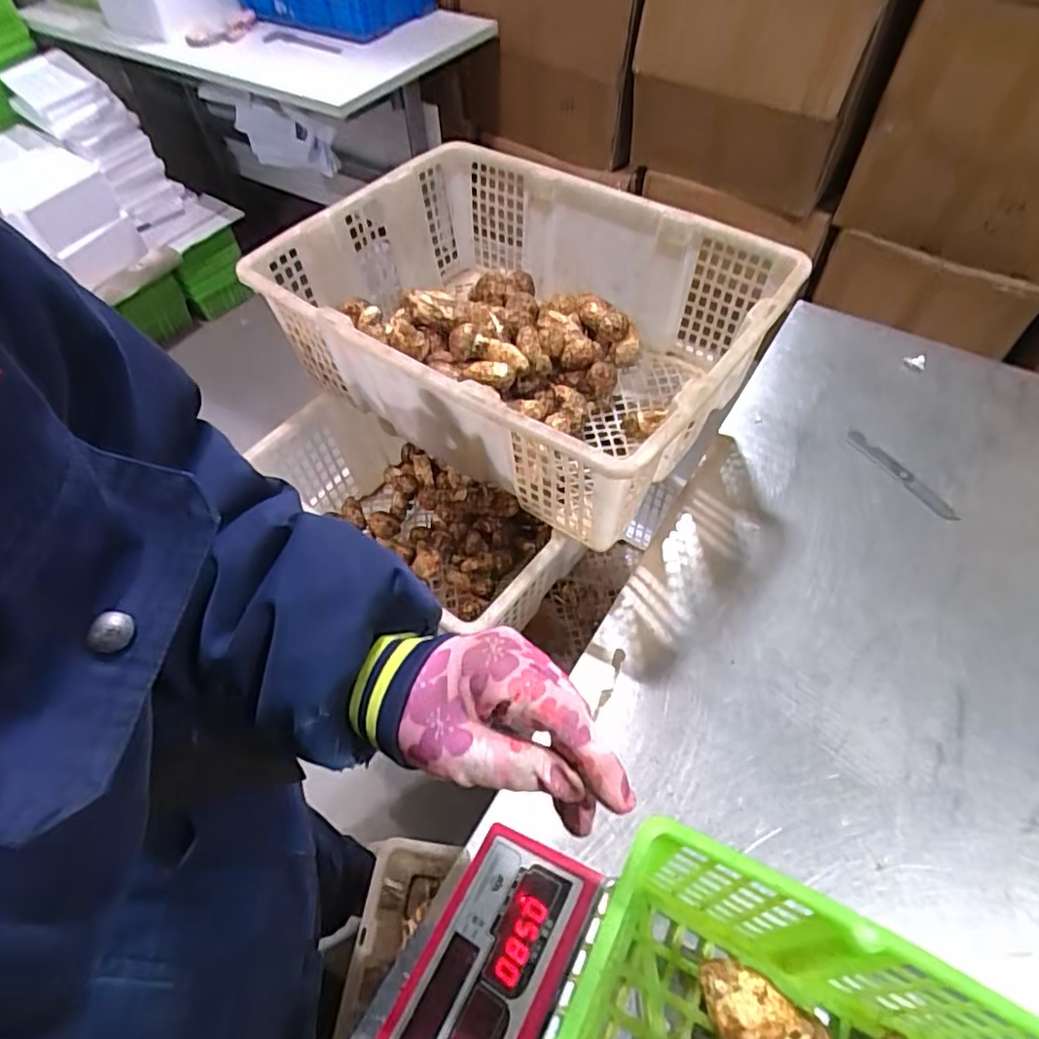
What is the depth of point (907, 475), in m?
0.711
